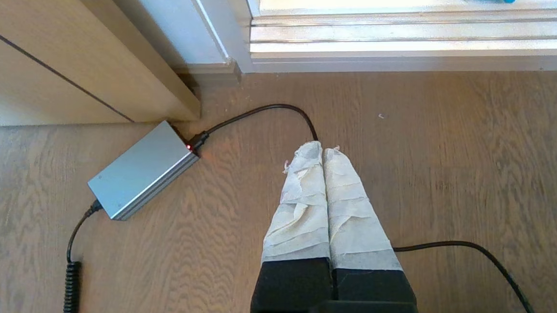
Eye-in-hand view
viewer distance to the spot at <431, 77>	725 mm.
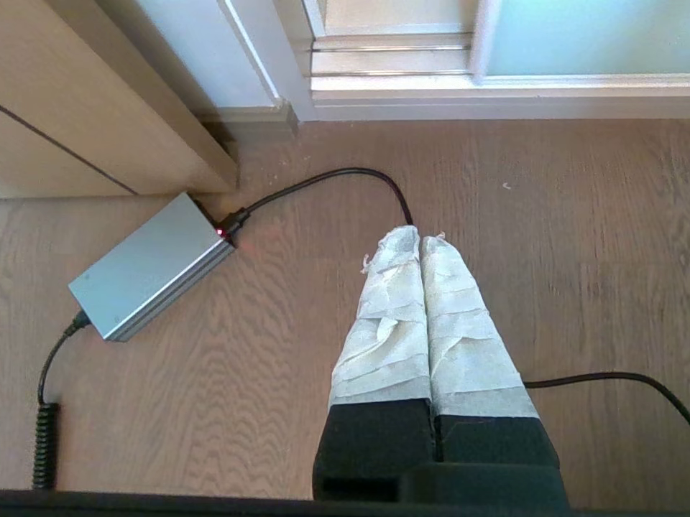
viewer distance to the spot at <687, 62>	600 mm.
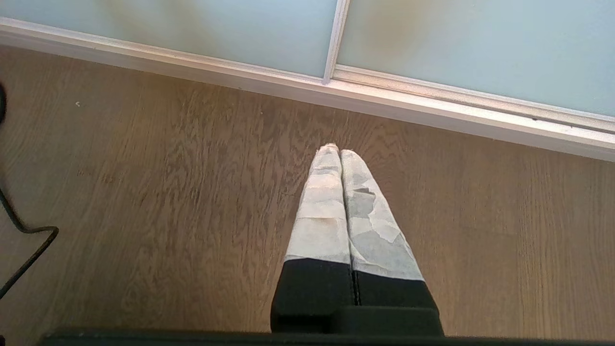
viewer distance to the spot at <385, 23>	488 mm.
